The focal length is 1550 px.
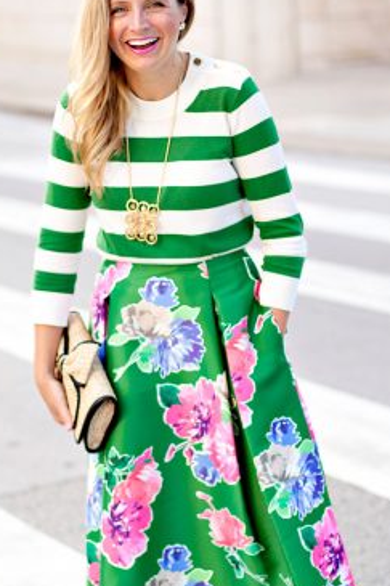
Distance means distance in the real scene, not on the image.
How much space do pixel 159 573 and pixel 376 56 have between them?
20.8 meters

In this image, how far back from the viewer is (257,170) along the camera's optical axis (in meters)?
3.54

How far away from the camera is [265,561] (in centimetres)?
358

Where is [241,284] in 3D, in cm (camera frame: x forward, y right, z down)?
(359, 11, -2)

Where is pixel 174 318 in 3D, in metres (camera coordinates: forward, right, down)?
(3.54, -0.05, 0.06)

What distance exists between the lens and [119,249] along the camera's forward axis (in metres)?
3.60

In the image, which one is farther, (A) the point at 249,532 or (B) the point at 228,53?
(B) the point at 228,53

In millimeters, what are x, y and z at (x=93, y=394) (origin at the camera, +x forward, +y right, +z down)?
(3508, -229, 229)

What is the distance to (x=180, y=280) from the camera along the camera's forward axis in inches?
140

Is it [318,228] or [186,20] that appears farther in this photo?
[318,228]

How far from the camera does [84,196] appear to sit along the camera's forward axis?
3673 millimetres

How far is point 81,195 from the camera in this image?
12.0 feet

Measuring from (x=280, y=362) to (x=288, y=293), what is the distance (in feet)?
0.53

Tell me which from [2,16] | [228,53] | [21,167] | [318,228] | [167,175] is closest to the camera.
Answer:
[167,175]

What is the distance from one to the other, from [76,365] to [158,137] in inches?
21.8

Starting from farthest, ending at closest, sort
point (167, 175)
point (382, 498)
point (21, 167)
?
point (21, 167) > point (382, 498) > point (167, 175)

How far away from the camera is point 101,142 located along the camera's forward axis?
3.48 meters

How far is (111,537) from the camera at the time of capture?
358 centimetres

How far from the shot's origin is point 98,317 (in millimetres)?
3633

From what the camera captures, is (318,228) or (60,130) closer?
(60,130)

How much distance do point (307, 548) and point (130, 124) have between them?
1.05m

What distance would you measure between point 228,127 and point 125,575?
1052 millimetres

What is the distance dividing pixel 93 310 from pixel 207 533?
0.59 meters
